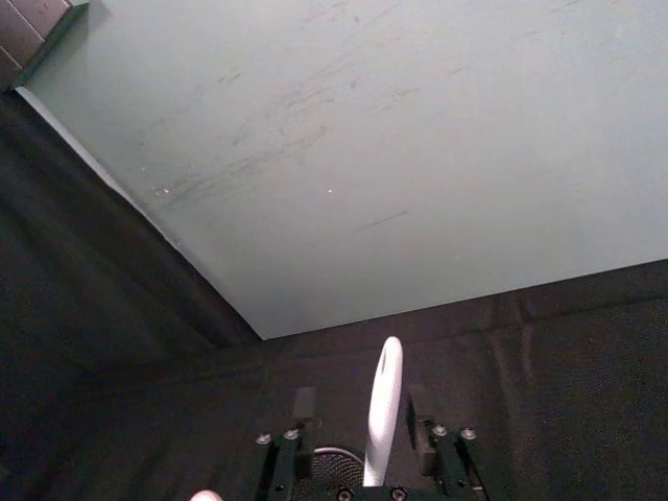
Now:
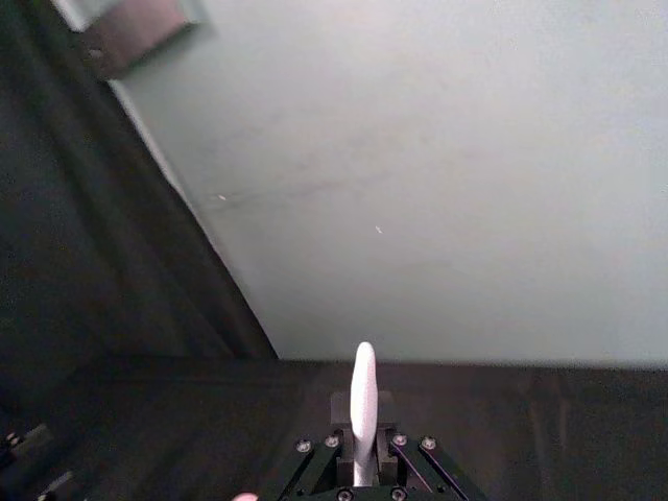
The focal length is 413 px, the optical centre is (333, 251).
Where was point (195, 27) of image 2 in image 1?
[87, 7]
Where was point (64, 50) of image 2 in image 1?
out of view
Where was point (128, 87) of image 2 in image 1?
[35, 90]
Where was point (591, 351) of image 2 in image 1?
[565, 271]
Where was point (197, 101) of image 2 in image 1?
[112, 92]
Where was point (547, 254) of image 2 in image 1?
[503, 180]
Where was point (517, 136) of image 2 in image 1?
[447, 61]
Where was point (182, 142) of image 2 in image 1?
[109, 140]
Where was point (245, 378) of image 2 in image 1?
[214, 369]
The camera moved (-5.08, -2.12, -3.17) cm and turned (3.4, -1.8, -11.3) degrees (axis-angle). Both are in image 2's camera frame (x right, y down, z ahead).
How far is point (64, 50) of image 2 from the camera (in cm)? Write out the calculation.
Match in image 1: out of view, so can't triangulate
Estimated depth ~ 76.5 cm
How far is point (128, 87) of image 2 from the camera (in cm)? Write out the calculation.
Match in image 1: (35, 90)
Lens distortion: small
Without the rotation = (35, 90) rotated by (-3.4, 1.8, 11.3) degrees = (94, 69)
Shift in x = 94 - 128 = -34 px
Pixels from centre = 94 - 333 = -239 px
Depth = (focal length * move right - pixels from centre * move ahead) / shift = (413 * (-5.08) - (-239) * (-3.17)) / (-34) = (-2098.04 - 757.63) / (-34) = -2855.67 / (-34) = 84.0 cm
